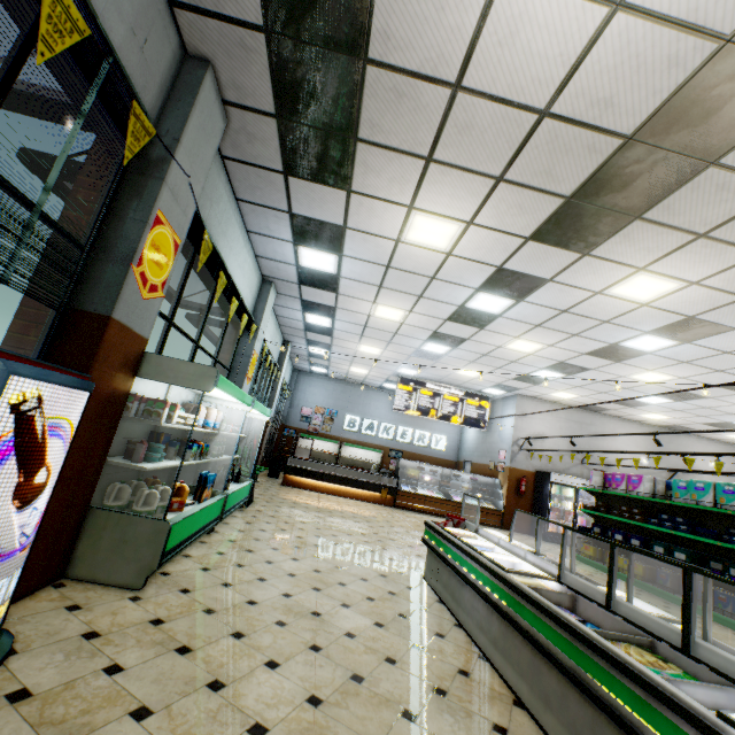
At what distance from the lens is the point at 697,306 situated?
607 centimetres

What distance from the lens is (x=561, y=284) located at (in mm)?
6273

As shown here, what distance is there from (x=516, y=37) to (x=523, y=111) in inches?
26.7

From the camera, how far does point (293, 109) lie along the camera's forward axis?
4.03 meters

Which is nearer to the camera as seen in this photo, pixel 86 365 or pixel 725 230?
pixel 86 365

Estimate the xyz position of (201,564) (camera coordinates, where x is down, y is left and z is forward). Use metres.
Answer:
(2.24, 1.89, 4.18)

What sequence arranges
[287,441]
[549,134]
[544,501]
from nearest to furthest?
[549,134]
[544,501]
[287,441]

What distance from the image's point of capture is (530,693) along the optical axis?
272 cm

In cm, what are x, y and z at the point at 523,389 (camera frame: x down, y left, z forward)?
(82, -572, 1351)

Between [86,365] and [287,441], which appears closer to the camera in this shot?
[86,365]

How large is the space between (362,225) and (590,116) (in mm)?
3219

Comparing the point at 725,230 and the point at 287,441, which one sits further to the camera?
the point at 287,441

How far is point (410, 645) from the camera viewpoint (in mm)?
3312

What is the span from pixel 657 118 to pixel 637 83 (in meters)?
0.46

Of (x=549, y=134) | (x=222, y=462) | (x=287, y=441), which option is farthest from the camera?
(x=287, y=441)

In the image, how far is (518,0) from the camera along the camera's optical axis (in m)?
2.73

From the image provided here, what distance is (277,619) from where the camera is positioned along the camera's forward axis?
3.28m

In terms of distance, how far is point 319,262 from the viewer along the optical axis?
7.27 metres

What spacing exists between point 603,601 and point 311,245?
20.6 feet

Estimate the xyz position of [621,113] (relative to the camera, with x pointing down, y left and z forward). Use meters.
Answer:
(-2.33, -2.33, 3.36)

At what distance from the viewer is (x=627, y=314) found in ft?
22.2

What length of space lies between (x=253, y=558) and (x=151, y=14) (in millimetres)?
5663

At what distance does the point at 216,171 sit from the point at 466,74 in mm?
3354
